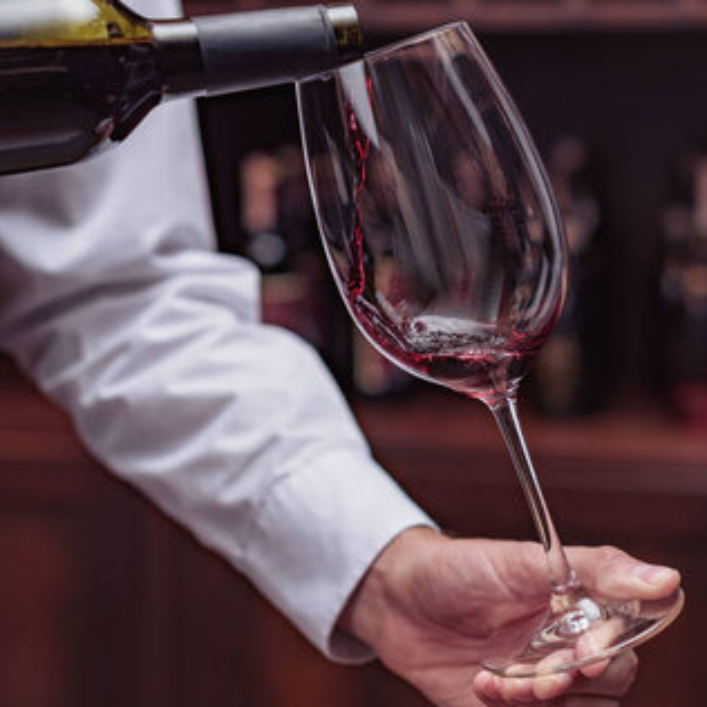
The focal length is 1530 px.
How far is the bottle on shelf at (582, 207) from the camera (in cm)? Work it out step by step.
Opposite edges: (573, 133), (571, 416)
Actual span ≈ 35.0 cm
Span in pixels = √((573 − 571)² + (416 − 133)²) = 283 px
Depth = focal length × actual span ÷ span in pixels = 1530 × 35.0 ÷ 283 = 189.2 cm
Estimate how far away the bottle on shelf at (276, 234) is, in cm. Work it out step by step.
Opposite edges: (280, 148), (317, 348)
Actual span ≈ 25.2 cm
Span in pixels = √((317 − 280)² + (348 − 148)²) = 203 px
Depth = focal length × actual span ÷ span in pixels = 1530 × 25.2 ÷ 203 = 189.9 cm
